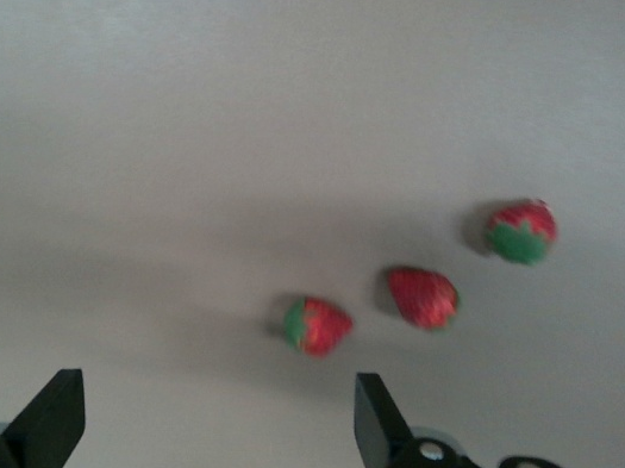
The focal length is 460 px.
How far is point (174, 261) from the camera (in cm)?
26.5
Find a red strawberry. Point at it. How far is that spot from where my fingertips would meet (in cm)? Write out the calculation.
Where the fingertips would meet: pixel (223, 381), depth ≈ 16.4 cm
Red strawberry: pixel (424, 294), depth ≈ 24.2 cm
Ahead = object depth − fingertip depth = 24.2 − 16.4 = 7.8 cm
Right of the fingertips ≈ 10.0 cm
Down from the fingertips ≈ -1.7 cm
Straight-line distance = √(ahead² + right² + down²) = √(7.8² + 10.0² + (-1.7)²) = 12.8 cm
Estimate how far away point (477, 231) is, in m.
0.254
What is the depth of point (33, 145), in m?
0.254
